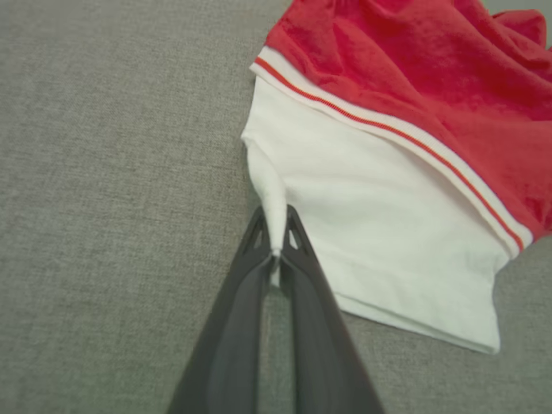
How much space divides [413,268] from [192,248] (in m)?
0.098

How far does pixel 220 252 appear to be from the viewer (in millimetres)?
113

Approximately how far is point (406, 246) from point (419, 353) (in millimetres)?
44

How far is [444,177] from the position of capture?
0.147 m

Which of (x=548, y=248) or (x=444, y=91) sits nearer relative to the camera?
(x=548, y=248)

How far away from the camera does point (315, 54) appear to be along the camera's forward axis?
0.517 ft

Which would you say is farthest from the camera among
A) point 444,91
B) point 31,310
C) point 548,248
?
point 444,91

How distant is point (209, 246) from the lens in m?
0.113

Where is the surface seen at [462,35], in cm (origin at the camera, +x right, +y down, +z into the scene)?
(10.8, -10.0, 15.8)

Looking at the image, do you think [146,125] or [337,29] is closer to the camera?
[146,125]

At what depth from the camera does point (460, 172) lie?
0.471 feet

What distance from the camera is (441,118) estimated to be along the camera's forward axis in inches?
6.47

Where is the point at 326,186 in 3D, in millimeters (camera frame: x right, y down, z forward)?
(23, -10, 127)

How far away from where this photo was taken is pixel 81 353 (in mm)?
91

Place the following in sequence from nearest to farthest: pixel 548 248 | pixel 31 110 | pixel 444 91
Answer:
1. pixel 31 110
2. pixel 548 248
3. pixel 444 91

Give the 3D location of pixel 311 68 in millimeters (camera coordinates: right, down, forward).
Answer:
(20, -79, 156)

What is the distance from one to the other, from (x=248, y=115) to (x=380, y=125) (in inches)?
2.83

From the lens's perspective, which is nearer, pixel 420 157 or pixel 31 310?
pixel 31 310

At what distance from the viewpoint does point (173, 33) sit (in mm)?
163

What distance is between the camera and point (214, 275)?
109 mm

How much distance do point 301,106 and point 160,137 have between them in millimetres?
76

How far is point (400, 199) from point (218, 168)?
87 mm
